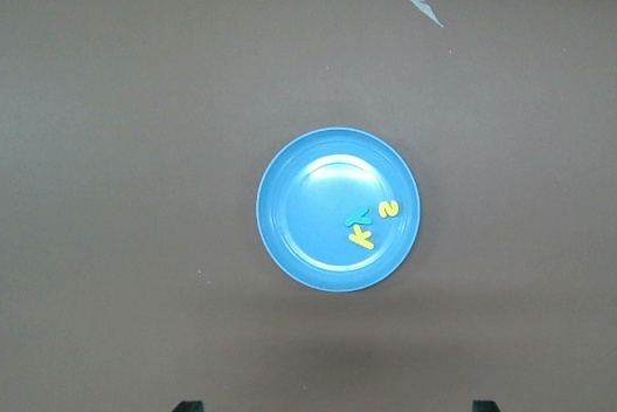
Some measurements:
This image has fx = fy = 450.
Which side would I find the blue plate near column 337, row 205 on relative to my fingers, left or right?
left
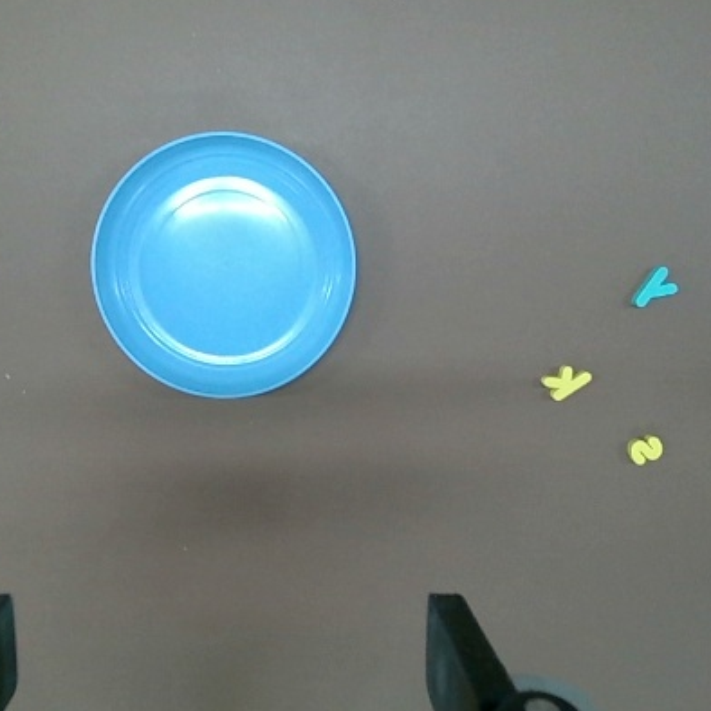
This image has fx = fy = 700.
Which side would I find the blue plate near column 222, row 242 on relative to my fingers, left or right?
left
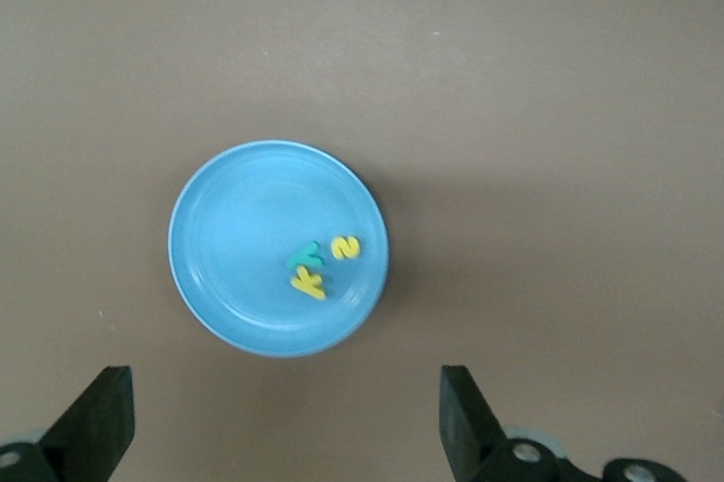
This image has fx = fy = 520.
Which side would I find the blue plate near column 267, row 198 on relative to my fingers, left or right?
left
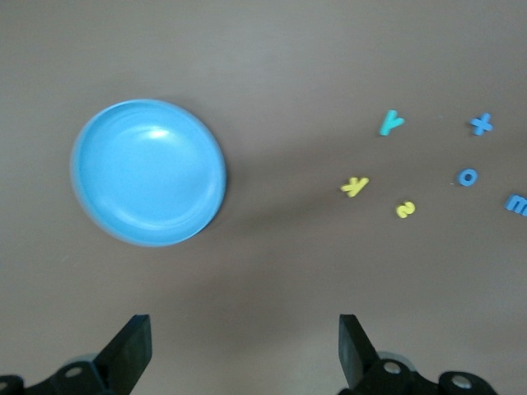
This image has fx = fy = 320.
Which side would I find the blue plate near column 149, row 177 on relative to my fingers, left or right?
left
